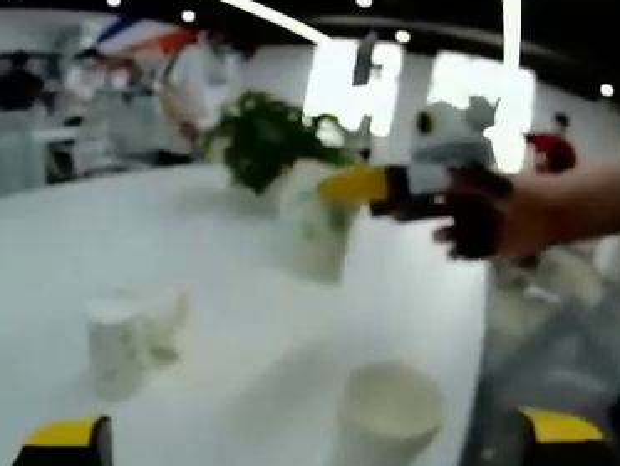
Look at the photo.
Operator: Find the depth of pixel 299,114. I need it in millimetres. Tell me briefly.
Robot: 871 mm, roughly.
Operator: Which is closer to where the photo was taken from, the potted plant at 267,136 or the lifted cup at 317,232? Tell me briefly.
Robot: The lifted cup is the nearer one.
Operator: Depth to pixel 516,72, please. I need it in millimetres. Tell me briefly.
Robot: The depth is 4112 mm.
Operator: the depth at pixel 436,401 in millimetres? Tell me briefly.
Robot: About 209 mm.
